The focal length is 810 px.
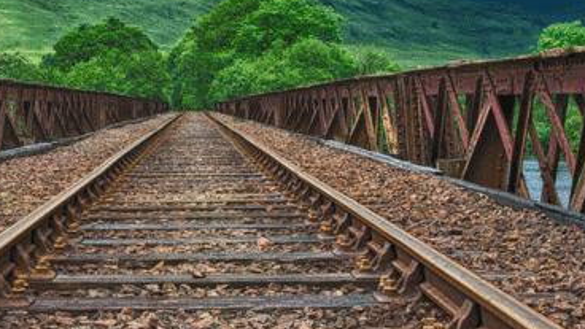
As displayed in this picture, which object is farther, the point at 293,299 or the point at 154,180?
the point at 154,180

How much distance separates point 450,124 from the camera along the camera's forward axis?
42.0 feet

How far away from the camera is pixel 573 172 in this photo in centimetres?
799

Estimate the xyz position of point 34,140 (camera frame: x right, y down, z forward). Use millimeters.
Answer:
(-6340, -586, 19305)

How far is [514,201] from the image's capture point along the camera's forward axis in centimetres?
857

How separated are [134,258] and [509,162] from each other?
5.49 metres

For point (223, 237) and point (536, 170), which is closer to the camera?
point (223, 237)

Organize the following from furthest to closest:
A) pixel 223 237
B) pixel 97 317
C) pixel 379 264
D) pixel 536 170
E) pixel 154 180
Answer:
1. pixel 536 170
2. pixel 154 180
3. pixel 223 237
4. pixel 379 264
5. pixel 97 317

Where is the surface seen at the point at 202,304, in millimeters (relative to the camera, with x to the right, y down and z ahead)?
(-502, 780, 4486)

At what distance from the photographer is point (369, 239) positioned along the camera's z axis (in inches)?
242

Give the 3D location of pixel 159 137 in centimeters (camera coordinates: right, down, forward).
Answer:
(-381, -78, 2294)

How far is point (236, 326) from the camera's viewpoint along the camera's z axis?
13.7 feet

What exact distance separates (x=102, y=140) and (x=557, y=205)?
15.6 m

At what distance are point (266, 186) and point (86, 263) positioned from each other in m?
5.10

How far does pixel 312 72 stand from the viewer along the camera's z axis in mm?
52470

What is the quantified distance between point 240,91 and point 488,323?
52858 millimetres

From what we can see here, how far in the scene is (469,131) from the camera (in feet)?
39.1

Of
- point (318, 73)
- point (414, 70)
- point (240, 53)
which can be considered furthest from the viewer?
point (240, 53)

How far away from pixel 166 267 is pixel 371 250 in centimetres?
148

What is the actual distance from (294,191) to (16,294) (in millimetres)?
5286

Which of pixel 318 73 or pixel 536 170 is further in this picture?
pixel 318 73

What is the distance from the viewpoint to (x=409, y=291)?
4862 mm

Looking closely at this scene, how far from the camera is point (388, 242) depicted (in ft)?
18.6
